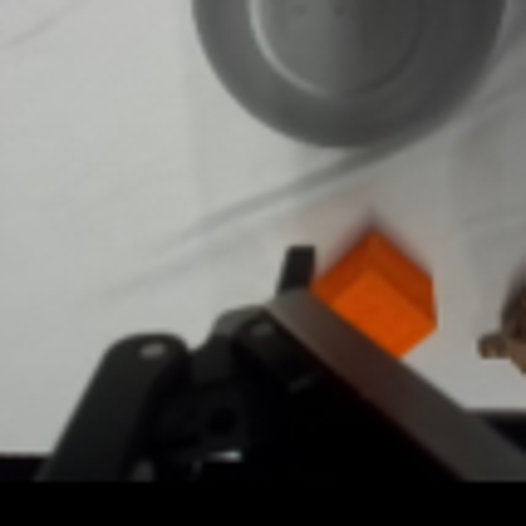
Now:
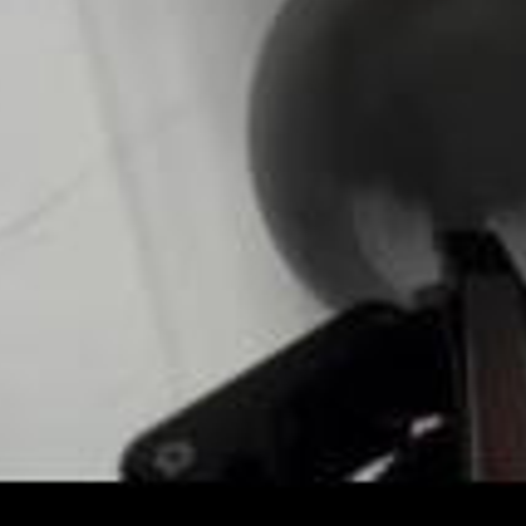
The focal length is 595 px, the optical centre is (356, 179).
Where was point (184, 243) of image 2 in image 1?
[143, 61]
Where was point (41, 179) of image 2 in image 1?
[42, 3]
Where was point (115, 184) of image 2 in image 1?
[96, 11]
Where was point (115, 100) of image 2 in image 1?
out of view
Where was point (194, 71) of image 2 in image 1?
out of view
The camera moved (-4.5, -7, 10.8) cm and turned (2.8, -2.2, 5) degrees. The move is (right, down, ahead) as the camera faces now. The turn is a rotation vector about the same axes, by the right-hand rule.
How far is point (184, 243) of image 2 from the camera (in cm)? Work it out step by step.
In image 1: (143, 61)
Lens distortion: small
Without the rotation = (143, 61) rotated by (-2.8, 2.2, -5) degrees = (162, 110)
Shift in y = 110 - 243 = -133 px
Pixels from centre = 110 - 179 = -69 px
Depth = (focal length * move down - pixels from centre * move ahead) / shift = (595 * (-7) - (-69) * 10.8) / (-133) = (-4165 - (-745.2)) / (-133) = -3419.8 / (-133) = 25.7 cm
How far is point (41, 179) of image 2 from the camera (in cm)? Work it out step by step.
In image 1: (42, 3)
Lens distortion: small
Without the rotation = (42, 3) rotated by (-2.8, 2.2, -5) degrees = (62, 63)
Shift in y = 63 - 179 = -116 px
Pixels from centre = 63 - 179 = -116 px
Depth = (focal length * move down - pixels from centre * move ahead) / shift = (595 * (-7) - (-116) * 10.8) / (-116) = (-4165 - (-1252.8)) / (-116) = -2912.2 / (-116) = 25.1 cm
